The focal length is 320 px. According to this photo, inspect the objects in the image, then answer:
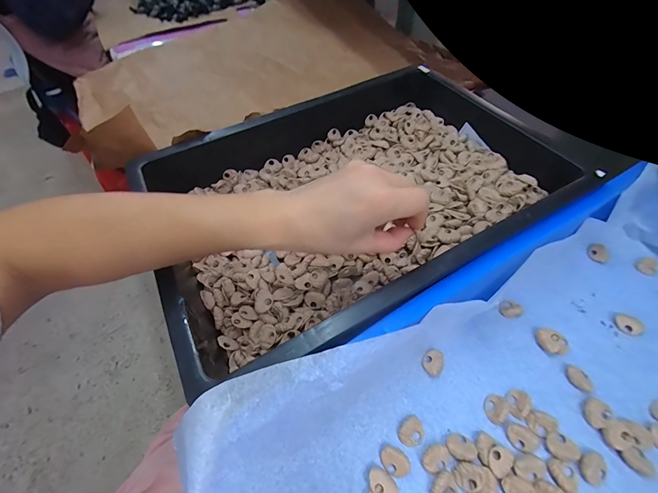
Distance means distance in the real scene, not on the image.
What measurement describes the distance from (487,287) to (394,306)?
101 millimetres

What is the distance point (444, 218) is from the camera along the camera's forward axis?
0.357 meters

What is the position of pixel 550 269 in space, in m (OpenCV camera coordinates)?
(0.245, 0.025, 0.348)

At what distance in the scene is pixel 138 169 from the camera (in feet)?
1.106

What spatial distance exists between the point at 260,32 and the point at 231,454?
28.40 inches

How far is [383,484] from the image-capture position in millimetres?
245

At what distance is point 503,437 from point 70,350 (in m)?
1.192

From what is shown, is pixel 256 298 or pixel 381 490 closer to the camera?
pixel 381 490

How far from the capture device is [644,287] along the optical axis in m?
0.327

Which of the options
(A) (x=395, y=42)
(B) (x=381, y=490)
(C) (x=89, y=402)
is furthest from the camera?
(C) (x=89, y=402)

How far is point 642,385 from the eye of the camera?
0.913 ft

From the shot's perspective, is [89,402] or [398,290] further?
[89,402]

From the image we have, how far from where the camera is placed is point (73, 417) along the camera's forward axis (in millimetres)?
865

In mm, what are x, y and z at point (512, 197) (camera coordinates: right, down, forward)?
(205, -55, 353)

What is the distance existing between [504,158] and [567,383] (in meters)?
0.255

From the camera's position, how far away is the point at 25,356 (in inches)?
37.65

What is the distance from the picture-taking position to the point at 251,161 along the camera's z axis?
16.43 inches

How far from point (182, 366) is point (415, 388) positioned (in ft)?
0.657

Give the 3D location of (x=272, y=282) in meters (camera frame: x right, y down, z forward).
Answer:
(-0.060, 0.037, 0.331)

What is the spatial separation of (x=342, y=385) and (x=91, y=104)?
0.653m

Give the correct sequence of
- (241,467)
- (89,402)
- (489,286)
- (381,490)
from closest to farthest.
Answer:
(241,467) < (381,490) < (489,286) < (89,402)

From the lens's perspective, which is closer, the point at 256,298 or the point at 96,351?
the point at 256,298

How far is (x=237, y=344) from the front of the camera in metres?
0.299
